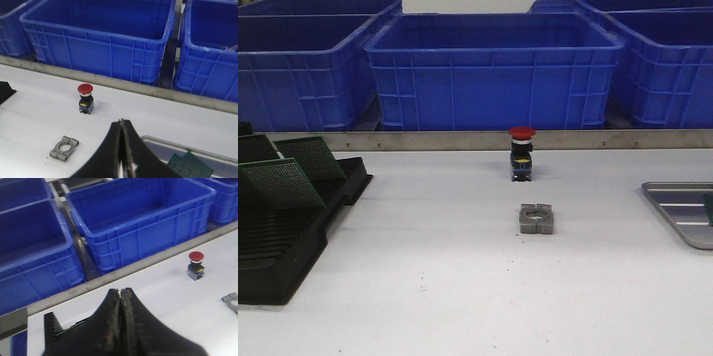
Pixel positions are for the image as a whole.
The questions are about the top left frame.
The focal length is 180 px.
depth at the spot at pixel (220, 115): 510 mm
the button at pixel (85, 98) / the spot at pixel (220, 115) distance: 371 mm
depth at the button at pixel (85, 98): 464 mm
the spot at pixel (173, 141) to the spot at pixel (12, 145) dist: 361 mm
lens-to-spot at pixel (12, 145) distance: 406 mm
depth of the spot at pixel (79, 55): 559 mm
